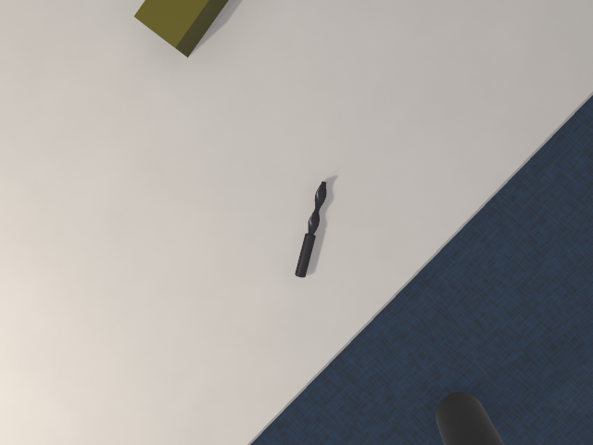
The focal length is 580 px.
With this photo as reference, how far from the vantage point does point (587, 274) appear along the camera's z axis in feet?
3.392

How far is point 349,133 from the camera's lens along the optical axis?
1.381 ft

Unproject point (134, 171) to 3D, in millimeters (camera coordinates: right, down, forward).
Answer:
(-121, -38, 440)

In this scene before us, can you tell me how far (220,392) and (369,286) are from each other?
0.137 meters

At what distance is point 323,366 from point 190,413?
108mm

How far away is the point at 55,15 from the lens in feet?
1.450

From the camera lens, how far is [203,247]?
1.434ft

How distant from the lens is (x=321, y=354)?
430 mm

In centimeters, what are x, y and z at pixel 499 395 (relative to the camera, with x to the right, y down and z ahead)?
(37.4, 31.7, 106.1)

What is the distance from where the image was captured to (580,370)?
1043mm

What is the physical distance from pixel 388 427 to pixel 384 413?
0.029 m

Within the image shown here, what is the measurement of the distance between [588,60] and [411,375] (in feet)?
2.576

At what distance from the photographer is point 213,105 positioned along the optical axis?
43.1 cm

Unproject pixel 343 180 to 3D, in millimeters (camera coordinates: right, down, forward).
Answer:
(34, -31, 423)

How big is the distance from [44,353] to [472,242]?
792 millimetres

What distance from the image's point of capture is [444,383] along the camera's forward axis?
1.072 metres

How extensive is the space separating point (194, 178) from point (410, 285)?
0.712 m

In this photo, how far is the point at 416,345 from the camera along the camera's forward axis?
1.075 m
